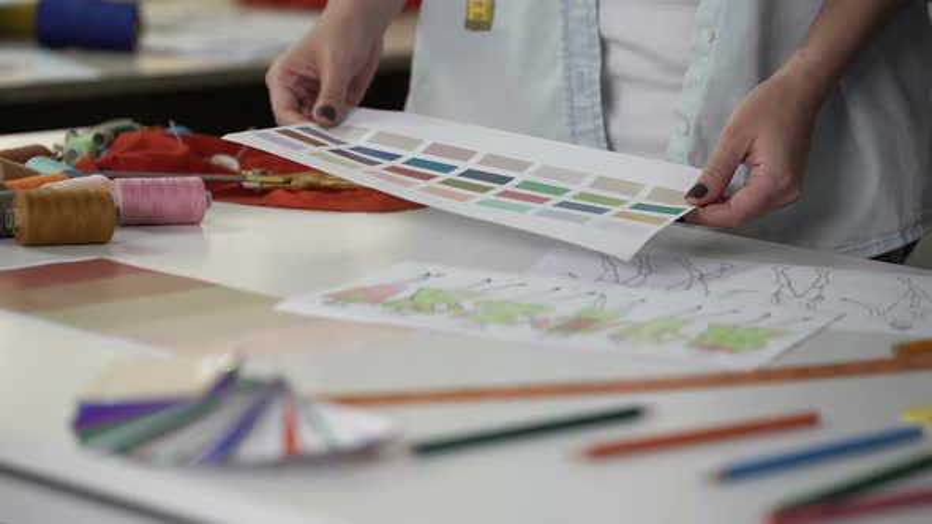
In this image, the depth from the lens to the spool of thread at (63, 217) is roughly 54.9 in.
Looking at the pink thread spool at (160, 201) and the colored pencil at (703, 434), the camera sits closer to the colored pencil.
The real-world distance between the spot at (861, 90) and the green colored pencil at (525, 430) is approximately 26.4 in.
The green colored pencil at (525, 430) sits 41.5 in from the camera.
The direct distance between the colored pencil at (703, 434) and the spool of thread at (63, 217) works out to 20.6 in.
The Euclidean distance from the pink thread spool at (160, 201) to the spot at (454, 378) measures 16.0 in.
